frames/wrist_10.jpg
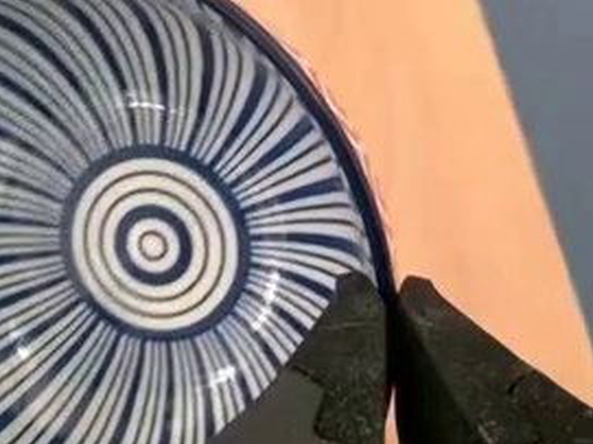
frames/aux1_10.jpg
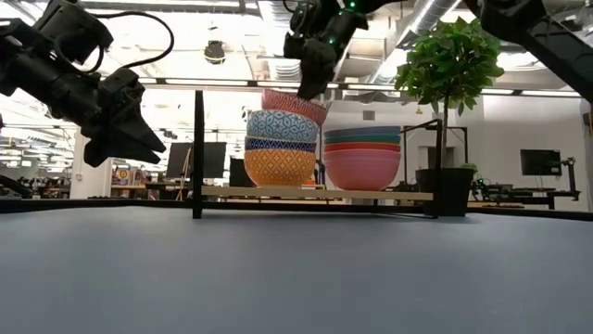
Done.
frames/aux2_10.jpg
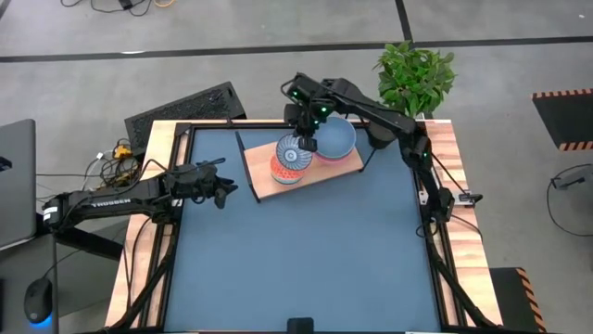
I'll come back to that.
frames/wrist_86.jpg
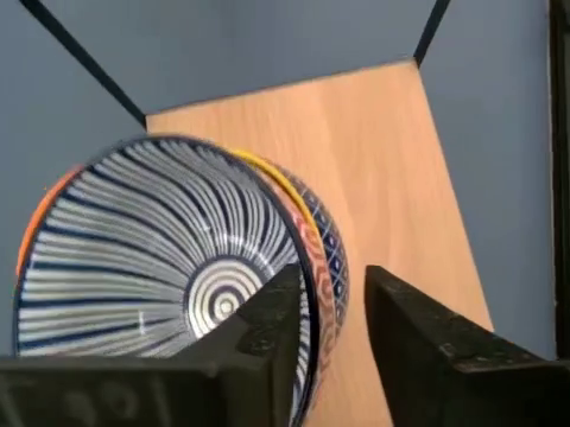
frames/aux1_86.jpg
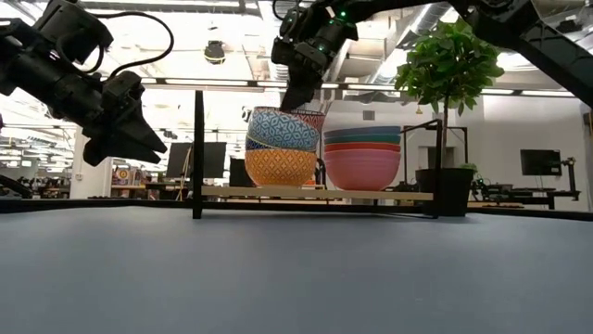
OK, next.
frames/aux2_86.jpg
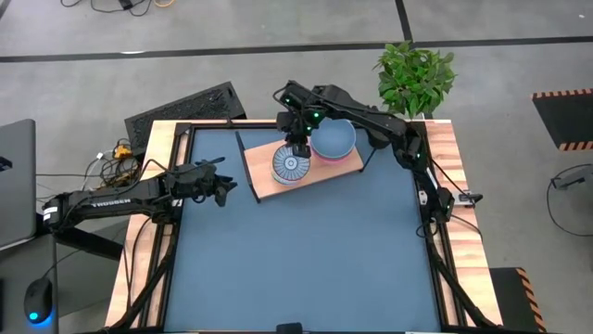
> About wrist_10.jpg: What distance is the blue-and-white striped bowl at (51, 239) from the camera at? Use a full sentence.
From where the picture was taken, the blue-and-white striped bowl at (51, 239) is about 159 mm away.
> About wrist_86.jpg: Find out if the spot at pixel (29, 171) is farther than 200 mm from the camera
yes
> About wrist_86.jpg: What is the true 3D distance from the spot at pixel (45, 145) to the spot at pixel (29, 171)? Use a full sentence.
A straight line from the spot at pixel (45, 145) to the spot at pixel (29, 171) would be 25 mm long.
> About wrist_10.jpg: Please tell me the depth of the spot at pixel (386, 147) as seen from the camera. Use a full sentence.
From where the picture was taken, the spot at pixel (386, 147) is about 276 mm away.
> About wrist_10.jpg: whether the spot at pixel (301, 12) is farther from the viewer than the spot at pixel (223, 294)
yes
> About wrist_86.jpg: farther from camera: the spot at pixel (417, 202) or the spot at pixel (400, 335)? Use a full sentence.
Of the spot at pixel (417, 202) and the spot at pixel (400, 335), the one farther from the camera is the spot at pixel (417, 202).
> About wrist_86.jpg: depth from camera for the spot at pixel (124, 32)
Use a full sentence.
By my estimate, the spot at pixel (124, 32) is 341 mm from the camera.
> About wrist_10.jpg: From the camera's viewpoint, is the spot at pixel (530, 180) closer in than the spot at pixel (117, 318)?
no
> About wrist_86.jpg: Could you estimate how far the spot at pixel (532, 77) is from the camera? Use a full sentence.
The camera sees the spot at pixel (532, 77) at a depth of 324 mm.
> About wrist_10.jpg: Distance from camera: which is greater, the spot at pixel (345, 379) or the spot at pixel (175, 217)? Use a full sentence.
Measured from the camera, the farther of the spot at pixel (345, 379) and the spot at pixel (175, 217) is the spot at pixel (175, 217).
